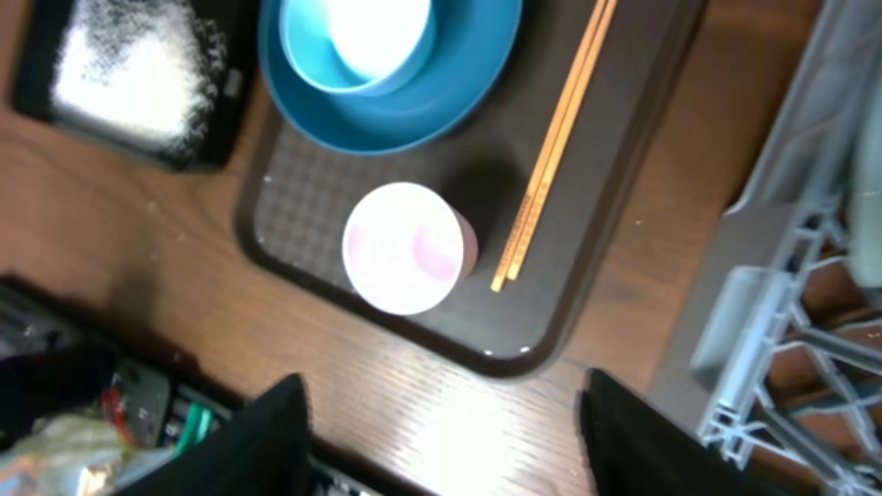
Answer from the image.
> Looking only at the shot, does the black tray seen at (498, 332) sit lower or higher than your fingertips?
higher
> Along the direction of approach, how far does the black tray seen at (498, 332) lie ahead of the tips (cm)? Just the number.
20.2
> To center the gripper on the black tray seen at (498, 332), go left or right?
right
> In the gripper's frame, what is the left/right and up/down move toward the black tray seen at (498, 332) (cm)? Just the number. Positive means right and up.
4.4, -12.4
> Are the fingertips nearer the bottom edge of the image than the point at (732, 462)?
no
